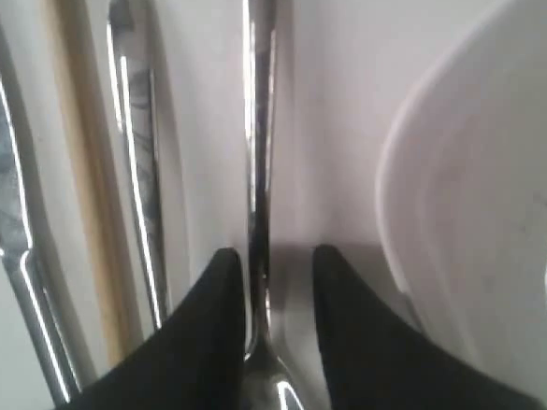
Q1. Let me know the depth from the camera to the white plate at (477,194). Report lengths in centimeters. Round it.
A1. Around 11 centimeters

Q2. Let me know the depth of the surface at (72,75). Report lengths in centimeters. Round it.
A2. Around 11 centimeters

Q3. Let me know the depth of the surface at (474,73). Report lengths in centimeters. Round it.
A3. Around 10 centimeters

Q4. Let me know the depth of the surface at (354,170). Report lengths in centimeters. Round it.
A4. Around 12 centimeters

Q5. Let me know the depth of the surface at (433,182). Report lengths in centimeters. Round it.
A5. Around 11 centimeters

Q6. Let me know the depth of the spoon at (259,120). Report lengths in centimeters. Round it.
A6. Around 11 centimeters

